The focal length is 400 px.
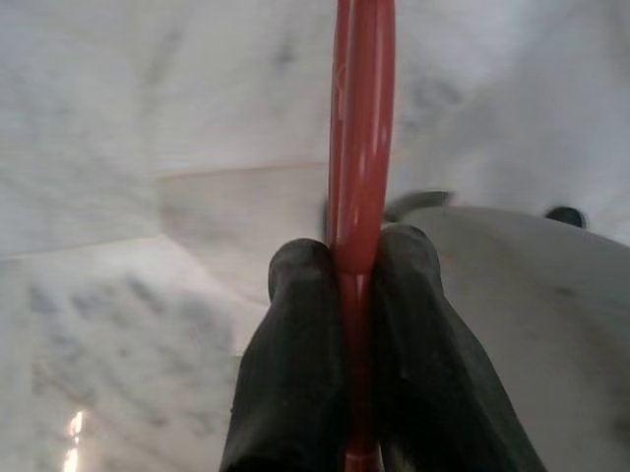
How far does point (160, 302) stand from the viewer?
0.62 m

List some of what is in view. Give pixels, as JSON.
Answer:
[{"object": "red hanger", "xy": [362, 147]}]

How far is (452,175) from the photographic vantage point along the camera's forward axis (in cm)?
59.4

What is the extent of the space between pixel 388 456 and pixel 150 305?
0.63m

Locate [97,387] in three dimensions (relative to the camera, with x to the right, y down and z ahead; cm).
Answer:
(-36.1, 25.4, 65.4)

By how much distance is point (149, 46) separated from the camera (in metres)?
0.57

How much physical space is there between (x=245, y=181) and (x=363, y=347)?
54.3cm

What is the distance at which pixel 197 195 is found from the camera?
59.7cm

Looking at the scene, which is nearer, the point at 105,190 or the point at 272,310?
the point at 272,310

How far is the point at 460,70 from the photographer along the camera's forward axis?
0.57m

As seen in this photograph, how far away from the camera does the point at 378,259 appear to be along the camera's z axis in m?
0.08

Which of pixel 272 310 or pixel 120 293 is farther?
pixel 120 293

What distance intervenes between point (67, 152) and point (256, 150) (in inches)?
11.14

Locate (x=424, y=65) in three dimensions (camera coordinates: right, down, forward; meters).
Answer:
(0.159, -0.247, 0.573)

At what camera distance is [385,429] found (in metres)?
0.07

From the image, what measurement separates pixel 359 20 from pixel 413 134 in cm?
54.8

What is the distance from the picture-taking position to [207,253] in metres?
0.61

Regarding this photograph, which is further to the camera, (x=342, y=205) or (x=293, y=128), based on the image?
(x=293, y=128)
